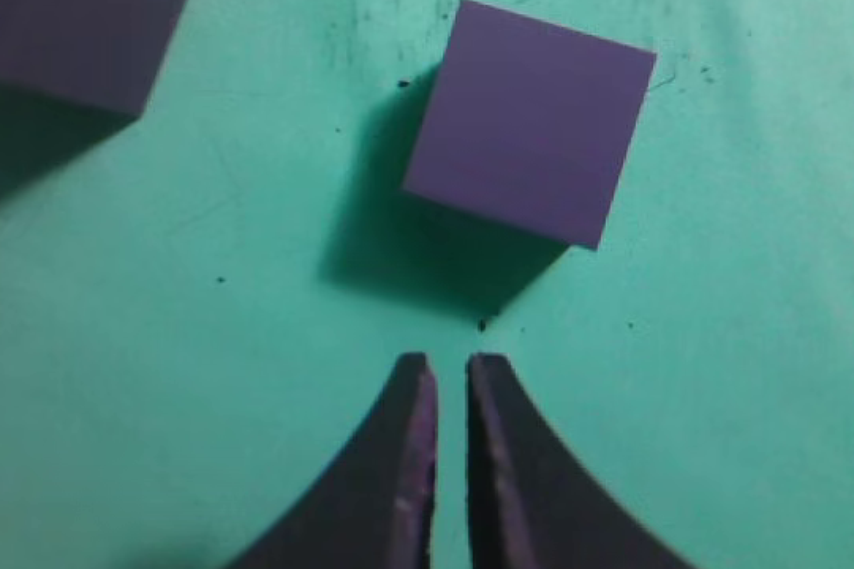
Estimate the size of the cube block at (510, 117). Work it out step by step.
Physical size ≈ 5.5 cm
Edge pixels: (432, 92), (627, 154)
Size in the image = √((627 − 432)² + (154 − 92)²) = 205 px
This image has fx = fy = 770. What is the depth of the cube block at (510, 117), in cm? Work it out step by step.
Depth = focal length × physical size / size in the image = 770 × 5.5 / 205 = 20.7 cm
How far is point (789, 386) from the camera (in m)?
0.252
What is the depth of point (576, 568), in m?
0.065
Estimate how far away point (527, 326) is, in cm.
25.8
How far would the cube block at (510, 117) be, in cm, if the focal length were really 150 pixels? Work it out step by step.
Depth = focal length × physical size / size in the image = 150 × 5.5 / 205 = 4.0 cm
